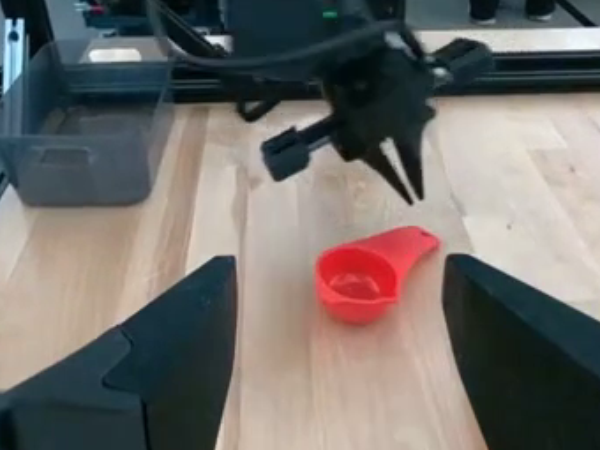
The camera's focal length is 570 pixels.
- the red cup approach depth from the gripper tips: 0.26m
- the red cup side relative to gripper (left/right): right
